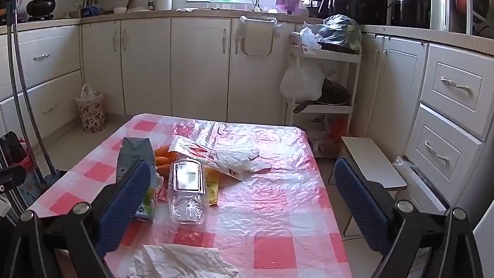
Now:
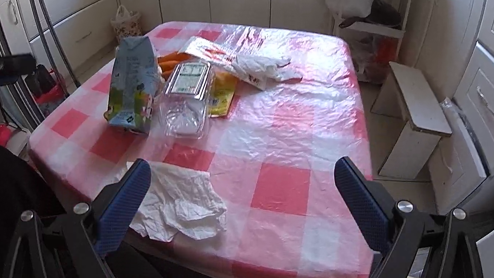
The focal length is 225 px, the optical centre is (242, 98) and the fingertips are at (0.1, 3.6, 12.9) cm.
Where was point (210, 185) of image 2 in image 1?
[221, 257]
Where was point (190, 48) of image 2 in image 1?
[178, 147]
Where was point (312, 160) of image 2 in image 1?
[292, 230]
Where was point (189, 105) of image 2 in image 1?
[194, 198]
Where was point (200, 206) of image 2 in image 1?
[216, 273]
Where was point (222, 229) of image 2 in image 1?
out of view
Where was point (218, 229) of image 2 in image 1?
out of view
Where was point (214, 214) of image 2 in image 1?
[230, 276]
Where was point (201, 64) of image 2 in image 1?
[193, 163]
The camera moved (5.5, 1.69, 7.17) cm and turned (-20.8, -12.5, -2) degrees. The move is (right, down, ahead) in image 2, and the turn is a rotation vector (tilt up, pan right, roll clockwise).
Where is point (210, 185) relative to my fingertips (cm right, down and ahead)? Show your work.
Match in image 1: (221, 257)
Lens distortion: too large to triangulate
Depth by eye ≈ 20.3 cm
Right of the camera ≈ -3.0 cm
Down from the camera ≈ 8.3 cm
Offset = (right, down, depth) - fingertips = (-3.0, 8.3, 20.3) - (0.1, 3.6, 12.9) = (-3.1, 4.7, 7.4) cm
Between the fingers? no
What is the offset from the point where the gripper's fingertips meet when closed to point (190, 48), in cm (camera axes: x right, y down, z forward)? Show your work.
Match in image 1: (178, 147)
Lens distortion: small
With the camera's turn undone = (178, 147) rotated by (20.8, 12.5, 2) degrees = (229, 62)
Parallax in x = 229 - 190 = 39 px
Pixels from centre = 229 - 242 = -13 px
Depth = (focal length × move right - pixels from centre × move ahead) / parallax = (225 × 5.5 - (-13) × 7.17) / 39 = (1237.5 - (-93.21)) / 39 = 1330.71 / 39 = 34.1 cm
Right of the camera ≈ -8.1 cm
Down from the camera ≈ -7.9 cm
Offset = (right, down, depth) - fingertips = (-8.1, -7.9, 34.1) - (0.1, 3.6, 12.9) = (-8.2, -11.5, 21.2) cm
Between the fingers? no
